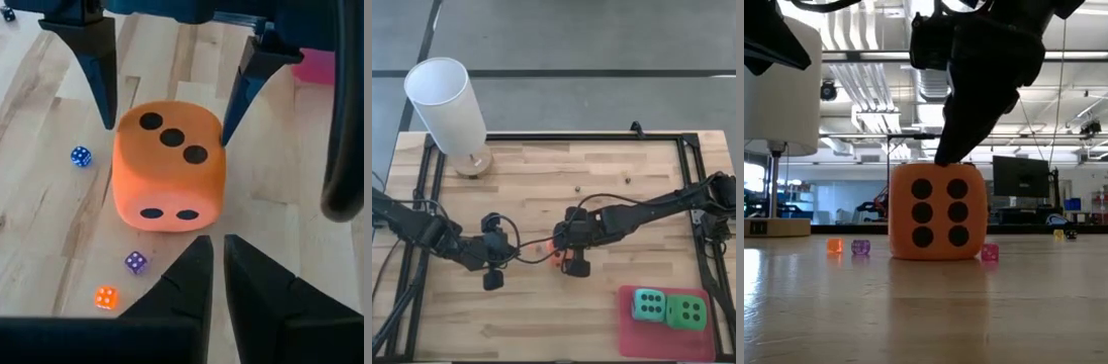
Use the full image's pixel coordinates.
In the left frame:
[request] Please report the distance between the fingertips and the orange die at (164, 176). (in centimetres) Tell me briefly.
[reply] The Euclidean distance from the gripper fingertips to the orange die at (164, 176) is 11.9 centimetres.
